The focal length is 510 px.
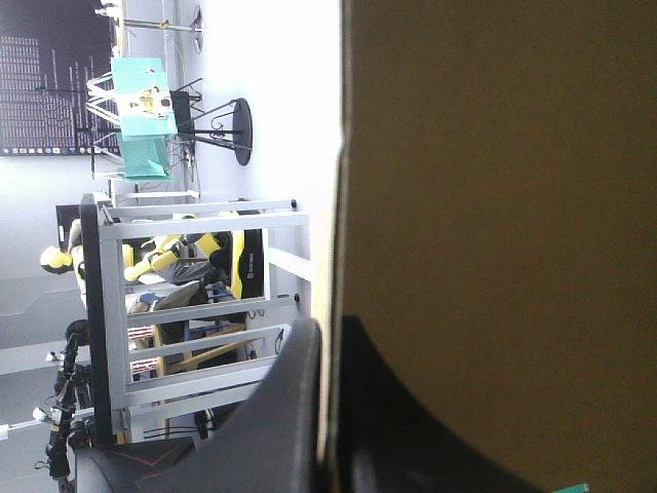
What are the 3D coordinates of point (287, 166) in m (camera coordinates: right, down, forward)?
(-0.193, -0.288, 2.682)

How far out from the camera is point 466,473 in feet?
0.20

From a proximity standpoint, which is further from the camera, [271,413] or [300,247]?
[300,247]

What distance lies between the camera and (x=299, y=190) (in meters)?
2.58

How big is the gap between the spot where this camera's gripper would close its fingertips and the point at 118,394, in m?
1.76

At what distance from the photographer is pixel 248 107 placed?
124.27 inches

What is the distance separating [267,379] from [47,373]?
474.3cm

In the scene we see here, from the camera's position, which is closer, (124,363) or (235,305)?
(124,363)

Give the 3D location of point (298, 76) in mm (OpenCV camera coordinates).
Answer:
(-127, -706, 2475)

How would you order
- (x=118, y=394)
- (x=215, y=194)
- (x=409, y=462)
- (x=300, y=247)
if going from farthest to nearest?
(x=215, y=194), (x=300, y=247), (x=118, y=394), (x=409, y=462)

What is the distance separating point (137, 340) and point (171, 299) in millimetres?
336

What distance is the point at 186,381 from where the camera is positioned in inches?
73.22

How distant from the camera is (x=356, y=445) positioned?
70mm

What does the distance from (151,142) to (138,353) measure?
1.46 metres

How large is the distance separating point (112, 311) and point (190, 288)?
55.63 inches

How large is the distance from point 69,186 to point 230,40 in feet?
6.71

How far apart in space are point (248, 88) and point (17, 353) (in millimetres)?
2988

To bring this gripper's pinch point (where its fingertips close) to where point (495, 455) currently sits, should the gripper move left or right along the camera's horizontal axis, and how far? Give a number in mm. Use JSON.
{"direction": "right", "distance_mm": 58}

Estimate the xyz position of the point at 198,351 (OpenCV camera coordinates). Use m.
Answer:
(-0.653, 0.679, 2.648)

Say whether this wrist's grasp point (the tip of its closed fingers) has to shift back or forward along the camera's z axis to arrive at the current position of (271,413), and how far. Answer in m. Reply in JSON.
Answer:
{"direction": "back", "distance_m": 0.043}

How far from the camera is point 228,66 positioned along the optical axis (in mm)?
3403

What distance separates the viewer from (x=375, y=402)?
81 millimetres

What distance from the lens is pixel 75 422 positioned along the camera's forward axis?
183.0 centimetres

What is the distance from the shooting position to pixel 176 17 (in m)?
4.28

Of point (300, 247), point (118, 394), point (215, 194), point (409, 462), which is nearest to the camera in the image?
point (409, 462)

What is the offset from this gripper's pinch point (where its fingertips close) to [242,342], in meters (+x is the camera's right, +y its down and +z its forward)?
(-0.448, 0.633, 2.664)

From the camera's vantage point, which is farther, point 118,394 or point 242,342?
point 242,342
